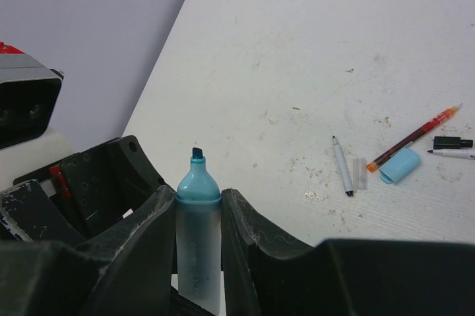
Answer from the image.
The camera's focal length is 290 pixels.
object length the light-blue pen cap at (403, 161): 1.8 inches
